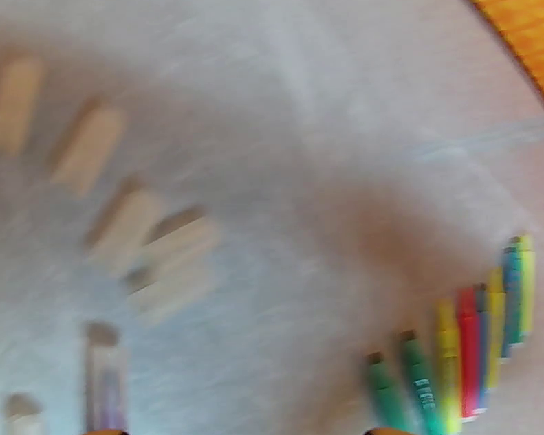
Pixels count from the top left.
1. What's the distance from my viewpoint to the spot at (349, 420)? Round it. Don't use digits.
Twenty-seven centimetres.
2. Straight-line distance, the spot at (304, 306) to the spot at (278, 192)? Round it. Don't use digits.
Six centimetres.
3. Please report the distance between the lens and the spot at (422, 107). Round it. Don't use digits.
Thirty-six centimetres.
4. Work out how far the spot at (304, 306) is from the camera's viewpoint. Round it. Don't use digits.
Twenty-five centimetres.
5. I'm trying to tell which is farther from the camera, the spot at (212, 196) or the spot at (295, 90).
The spot at (295, 90).
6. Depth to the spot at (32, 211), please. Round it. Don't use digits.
Sixteen centimetres.
